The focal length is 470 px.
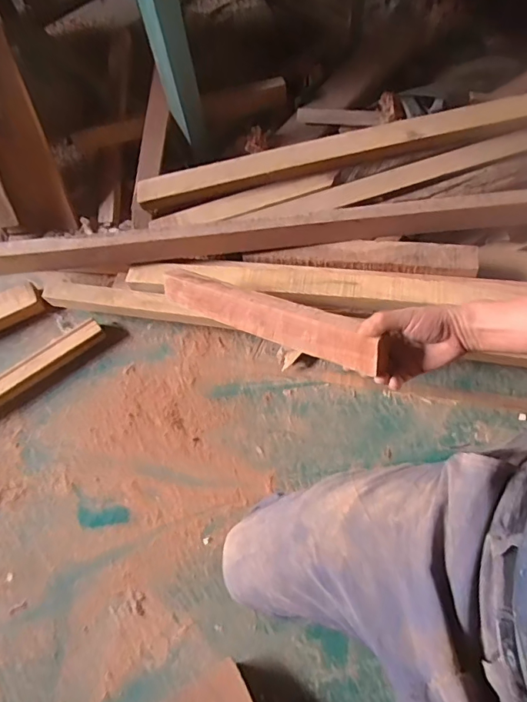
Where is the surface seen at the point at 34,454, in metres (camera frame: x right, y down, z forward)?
(-0.387, 0.176, 0.832)

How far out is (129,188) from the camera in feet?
3.313

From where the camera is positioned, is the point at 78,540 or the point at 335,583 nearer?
the point at 335,583

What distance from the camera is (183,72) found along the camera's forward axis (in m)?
0.834

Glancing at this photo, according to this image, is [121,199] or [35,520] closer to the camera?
[35,520]

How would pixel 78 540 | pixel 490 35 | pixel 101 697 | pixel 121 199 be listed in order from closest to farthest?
1. pixel 101 697
2. pixel 78 540
3. pixel 121 199
4. pixel 490 35

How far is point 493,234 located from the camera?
2.829 ft

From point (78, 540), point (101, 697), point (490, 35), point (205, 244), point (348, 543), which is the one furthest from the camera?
point (490, 35)

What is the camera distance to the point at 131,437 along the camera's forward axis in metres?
0.831

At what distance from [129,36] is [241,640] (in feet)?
3.894

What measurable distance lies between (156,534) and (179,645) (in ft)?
0.511

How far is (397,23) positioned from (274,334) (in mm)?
1023

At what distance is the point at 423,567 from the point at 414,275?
0.519 meters

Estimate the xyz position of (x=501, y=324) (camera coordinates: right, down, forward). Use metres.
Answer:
(0.261, -0.030, 0.501)

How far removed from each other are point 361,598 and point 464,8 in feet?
4.691

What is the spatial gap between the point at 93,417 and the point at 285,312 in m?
0.437

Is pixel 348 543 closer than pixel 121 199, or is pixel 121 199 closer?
pixel 348 543

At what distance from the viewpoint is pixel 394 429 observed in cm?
78.1

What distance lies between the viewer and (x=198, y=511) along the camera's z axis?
75.8 centimetres

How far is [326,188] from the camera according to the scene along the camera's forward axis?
0.874 metres

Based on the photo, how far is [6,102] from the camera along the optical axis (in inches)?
34.67

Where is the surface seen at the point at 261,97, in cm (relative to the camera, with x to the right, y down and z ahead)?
(-0.1, -51.5, 95.0)

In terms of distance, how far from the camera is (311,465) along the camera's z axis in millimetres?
773
